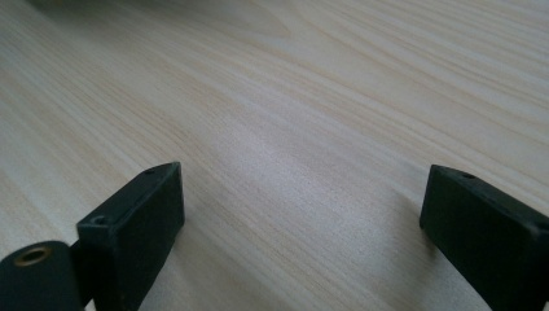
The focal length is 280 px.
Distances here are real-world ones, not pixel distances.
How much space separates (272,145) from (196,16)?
0.094 metres

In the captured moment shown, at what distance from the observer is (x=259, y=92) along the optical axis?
13.0 cm

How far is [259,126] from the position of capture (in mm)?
121

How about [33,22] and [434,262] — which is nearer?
[434,262]

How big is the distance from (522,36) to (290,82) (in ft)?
0.416

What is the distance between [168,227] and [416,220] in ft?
0.275

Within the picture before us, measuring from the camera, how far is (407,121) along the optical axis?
0.122 meters

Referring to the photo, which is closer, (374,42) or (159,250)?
(159,250)

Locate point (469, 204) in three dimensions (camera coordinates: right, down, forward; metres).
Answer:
(0.048, 0.012, 0.068)

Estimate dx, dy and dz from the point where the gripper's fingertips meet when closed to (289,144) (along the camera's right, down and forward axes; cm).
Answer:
(-0.3, -1.1, 0.4)

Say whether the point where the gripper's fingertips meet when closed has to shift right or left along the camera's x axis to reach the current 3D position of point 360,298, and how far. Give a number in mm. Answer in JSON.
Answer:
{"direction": "right", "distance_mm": 19}

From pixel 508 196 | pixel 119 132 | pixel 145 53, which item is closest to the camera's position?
pixel 508 196

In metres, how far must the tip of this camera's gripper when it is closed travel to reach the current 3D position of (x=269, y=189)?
0.013

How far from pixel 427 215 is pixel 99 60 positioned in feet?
0.527

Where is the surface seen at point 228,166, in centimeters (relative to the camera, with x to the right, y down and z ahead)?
(-1.8, 0.4, 11.2)

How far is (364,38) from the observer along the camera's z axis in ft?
0.486

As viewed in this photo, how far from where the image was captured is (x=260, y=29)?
0.152m

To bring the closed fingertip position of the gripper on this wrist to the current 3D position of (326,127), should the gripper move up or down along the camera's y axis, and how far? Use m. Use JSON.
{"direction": "up", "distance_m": 0.018}

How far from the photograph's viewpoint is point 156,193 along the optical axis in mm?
68

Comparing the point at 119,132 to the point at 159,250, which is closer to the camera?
the point at 159,250

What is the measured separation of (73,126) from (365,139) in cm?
12.6

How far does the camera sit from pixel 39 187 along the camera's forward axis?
0.355 feet

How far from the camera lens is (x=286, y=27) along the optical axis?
15.2 cm

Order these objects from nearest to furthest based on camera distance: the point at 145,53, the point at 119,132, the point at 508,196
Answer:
the point at 508,196 → the point at 119,132 → the point at 145,53

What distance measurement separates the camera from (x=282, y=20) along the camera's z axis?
0.509 ft

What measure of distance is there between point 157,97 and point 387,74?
0.109 meters

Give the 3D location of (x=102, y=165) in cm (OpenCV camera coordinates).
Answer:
(-6.9, 0.4, 11.3)
